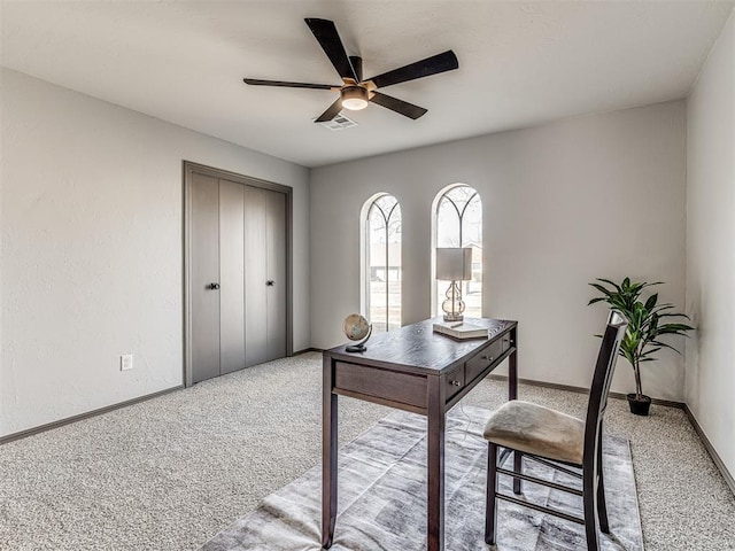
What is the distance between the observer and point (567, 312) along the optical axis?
141 inches

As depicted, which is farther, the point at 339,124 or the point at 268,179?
the point at 268,179

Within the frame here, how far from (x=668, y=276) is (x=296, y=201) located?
3957mm

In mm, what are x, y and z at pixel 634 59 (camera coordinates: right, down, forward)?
(1701, -1379, 2498)

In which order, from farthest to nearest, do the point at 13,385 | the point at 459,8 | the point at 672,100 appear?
the point at 672,100 → the point at 13,385 → the point at 459,8

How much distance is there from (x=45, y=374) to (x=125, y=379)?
582 mm

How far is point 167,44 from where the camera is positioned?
2.34m

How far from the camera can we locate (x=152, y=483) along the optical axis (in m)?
2.10

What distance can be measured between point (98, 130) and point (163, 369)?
2.07 m

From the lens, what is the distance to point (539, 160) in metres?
3.68

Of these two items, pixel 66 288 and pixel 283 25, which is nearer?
pixel 283 25

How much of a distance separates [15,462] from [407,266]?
3539mm

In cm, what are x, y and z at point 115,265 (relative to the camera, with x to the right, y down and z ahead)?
(-206, -8, 321)

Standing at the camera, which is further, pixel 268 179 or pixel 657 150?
pixel 268 179

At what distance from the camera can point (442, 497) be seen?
141cm

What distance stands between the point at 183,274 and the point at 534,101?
3.44 metres

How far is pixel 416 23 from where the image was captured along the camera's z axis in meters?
2.13

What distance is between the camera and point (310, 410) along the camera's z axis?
3.16 metres

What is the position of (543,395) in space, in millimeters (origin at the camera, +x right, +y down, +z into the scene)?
(1559, 1061, 3469)

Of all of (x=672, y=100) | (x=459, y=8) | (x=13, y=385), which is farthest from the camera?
(x=672, y=100)

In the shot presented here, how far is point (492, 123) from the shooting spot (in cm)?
361

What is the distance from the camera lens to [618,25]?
7.06 feet

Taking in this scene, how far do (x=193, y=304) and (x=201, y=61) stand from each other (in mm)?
2232
